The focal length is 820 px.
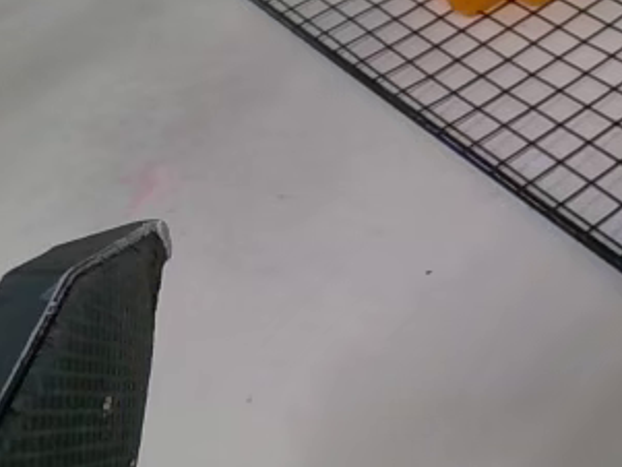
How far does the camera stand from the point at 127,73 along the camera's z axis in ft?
1.128

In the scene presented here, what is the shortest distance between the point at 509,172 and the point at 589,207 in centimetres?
2.9

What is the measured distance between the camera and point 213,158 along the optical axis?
11.72 inches

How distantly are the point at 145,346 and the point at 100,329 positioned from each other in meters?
0.014

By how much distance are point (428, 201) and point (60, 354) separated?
0.639 feet

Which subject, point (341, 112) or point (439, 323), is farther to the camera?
point (341, 112)

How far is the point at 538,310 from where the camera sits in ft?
0.727

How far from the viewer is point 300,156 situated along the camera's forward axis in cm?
28.7

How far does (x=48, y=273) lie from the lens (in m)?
0.080

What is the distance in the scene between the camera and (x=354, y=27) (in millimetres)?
328

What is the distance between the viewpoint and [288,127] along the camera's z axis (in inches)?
11.71

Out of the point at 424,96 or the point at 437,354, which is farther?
the point at 424,96

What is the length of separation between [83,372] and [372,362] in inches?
6.09

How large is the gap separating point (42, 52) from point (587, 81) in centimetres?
23.5

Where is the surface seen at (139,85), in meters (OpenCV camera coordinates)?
(-0.069, -0.061, 0.337)

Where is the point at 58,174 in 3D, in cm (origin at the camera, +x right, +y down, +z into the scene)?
(-9.4, -2.2, 31.2)

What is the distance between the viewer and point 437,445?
0.670 feet

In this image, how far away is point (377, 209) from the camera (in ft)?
0.853

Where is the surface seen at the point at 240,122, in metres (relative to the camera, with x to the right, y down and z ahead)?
(-0.026, -0.042, 0.306)

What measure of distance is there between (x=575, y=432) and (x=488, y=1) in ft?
0.593

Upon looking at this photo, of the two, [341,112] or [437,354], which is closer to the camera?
[437,354]
